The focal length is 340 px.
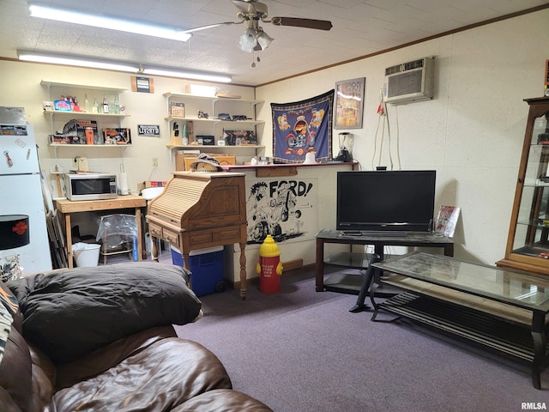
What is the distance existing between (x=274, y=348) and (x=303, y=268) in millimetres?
1656

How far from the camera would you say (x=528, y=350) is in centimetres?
209

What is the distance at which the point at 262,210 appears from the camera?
3613mm

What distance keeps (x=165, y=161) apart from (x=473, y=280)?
14.1 feet

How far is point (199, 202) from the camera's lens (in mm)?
2906

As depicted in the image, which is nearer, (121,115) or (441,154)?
(441,154)

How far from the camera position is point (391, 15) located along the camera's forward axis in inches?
113

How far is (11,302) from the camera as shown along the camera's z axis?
4.53 feet

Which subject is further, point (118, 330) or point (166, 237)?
point (166, 237)

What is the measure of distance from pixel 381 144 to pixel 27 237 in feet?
11.5

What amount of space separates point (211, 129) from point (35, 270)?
3.15 metres

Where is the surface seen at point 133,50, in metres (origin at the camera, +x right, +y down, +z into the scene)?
(-1.59, -1.75, 3.87)

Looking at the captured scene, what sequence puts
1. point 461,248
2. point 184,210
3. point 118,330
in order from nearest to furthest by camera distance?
point 118,330 → point 184,210 → point 461,248

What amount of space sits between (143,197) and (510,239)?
4020mm

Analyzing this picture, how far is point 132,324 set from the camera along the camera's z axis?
1.58 metres

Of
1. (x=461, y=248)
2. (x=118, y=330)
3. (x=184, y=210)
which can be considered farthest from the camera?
(x=461, y=248)

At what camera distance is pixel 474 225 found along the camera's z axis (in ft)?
10.8

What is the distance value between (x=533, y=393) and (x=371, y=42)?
129 inches

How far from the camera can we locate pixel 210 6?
267 cm

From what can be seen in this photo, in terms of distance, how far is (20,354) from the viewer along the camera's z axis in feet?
3.66

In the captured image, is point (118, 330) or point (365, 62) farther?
point (365, 62)

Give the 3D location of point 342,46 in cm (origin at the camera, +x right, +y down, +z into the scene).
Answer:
(74, -173, 375)

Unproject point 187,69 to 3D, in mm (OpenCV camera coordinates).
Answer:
(-1226, -1914, 4844)
